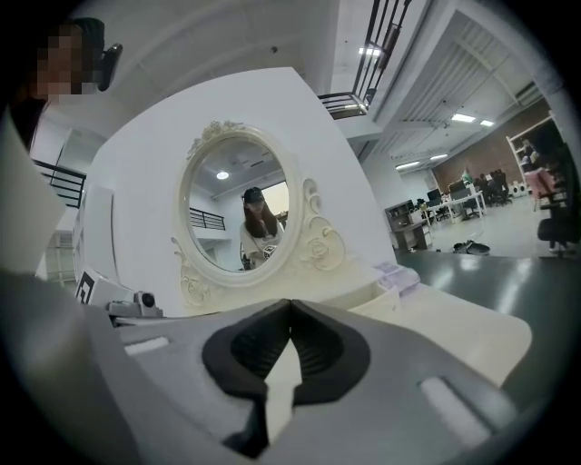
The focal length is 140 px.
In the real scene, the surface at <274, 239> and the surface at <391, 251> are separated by 43.2 centimetres, point to point.
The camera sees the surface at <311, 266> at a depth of 42.5 centimetres.
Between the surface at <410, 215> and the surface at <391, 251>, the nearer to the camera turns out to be the surface at <391, 251>.
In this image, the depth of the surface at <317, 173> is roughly 45.8 centimetres.
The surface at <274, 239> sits 46.2 centimetres from the camera.
